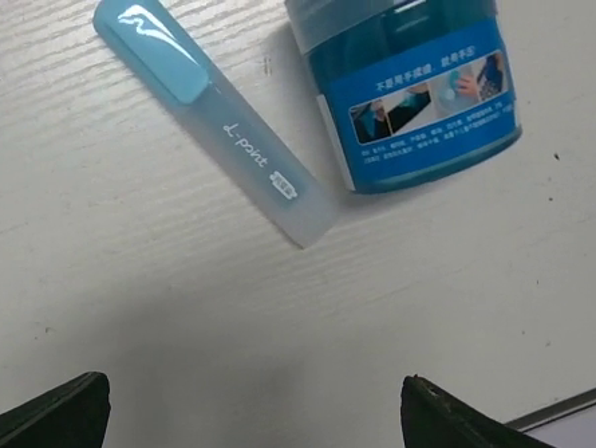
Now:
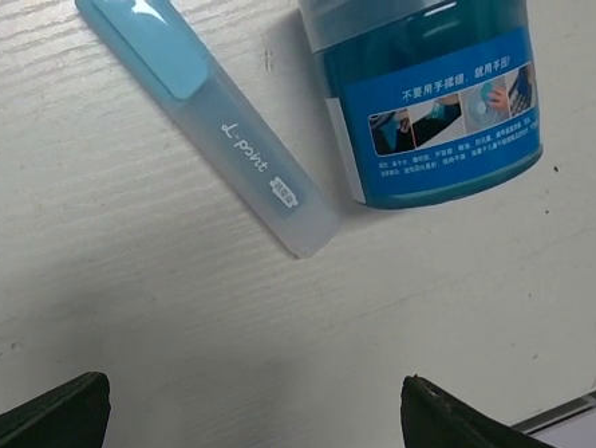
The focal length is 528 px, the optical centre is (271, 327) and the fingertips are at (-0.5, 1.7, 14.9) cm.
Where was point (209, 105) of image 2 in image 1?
[211, 108]
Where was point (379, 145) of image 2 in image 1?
[360, 134]
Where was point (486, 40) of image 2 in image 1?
[451, 32]
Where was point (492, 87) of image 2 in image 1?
[459, 75]
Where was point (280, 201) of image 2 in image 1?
[280, 194]
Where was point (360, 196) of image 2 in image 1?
[351, 184]
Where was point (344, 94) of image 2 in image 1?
[329, 90]
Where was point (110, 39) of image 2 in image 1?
[124, 55]
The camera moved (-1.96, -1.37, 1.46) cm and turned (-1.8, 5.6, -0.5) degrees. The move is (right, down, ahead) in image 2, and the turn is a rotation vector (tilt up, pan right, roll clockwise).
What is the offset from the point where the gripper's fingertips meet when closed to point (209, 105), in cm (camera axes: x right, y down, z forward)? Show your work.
In image 1: (211, 108)
Lens distortion: small
With the camera's turn undone = (211, 108) rotated by (1.8, -5.6, 0.5) degrees = (159, 84)
Shift in x = 159 − 209 = -50 px
Pixels from centre = 159 − 271 = -112 px
Depth = (focal length × move right − pixels from centre × move ahead) / shift = (528 × (-1.96) − (-112) × 1.46) / (-50) = (-1034.88 − (-163.52)) / (-50) = -871.36 / (-50) = 17.4 cm
Right of the camera = (x − centre x) × depth / focal length = (209 − 271) × 17.4 / 528 = -2.0 cm
Down from the camera = (y − centre y) × depth / focal length = (105 − 327) × 17.4 / 528 = -7.3 cm
From the fingertips = (right, down, depth) − fingertips = (-2.0, -7.3, 17.4) − (-0.5, 1.7, 14.9) = (-1.5, -9.0, 2.5) cm
Between the fingers? no
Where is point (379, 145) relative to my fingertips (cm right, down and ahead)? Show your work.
In image 1: (360, 134)
Lens distortion: small
With the camera's turn undone = (360, 134) rotated by (1.8, -5.6, 0.5) degrees = (310, 118)
Shift in x = 310 − 379 = -69 px
Pixels from centre = 310 − 271 = 39 px
Depth = (focal length × move right − pixels from centre × move ahead) / shift = (528 × (-1.96) − 39 × 1.46) / (-69) = (-1034.88 − 56.94) / (-69) = -1091.82 / (-69) = 15.8 cm
Right of the camera = (x − centre x) × depth / focal length = (379 − 271) × 15.8 / 528 = 3.2 cm
Down from the camera = (y − centre y) × depth / focal length = (145 − 327) × 15.8 / 528 = -5.4 cm
From the fingertips = (right, down, depth) − fingertips = (3.2, -5.4, 15.8) − (-0.5, 1.7, 14.9) = (3.7, -7.1, 0.9) cm
Between the fingers? no
